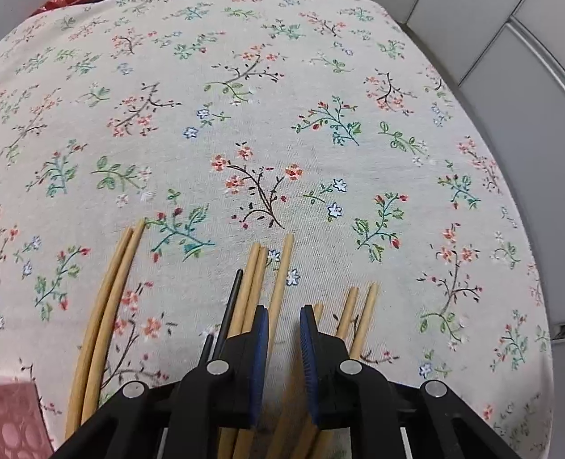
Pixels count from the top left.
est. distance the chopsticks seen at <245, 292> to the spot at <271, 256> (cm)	2.3
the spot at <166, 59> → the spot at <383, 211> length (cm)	21.1
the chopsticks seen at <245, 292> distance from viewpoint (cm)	13.4
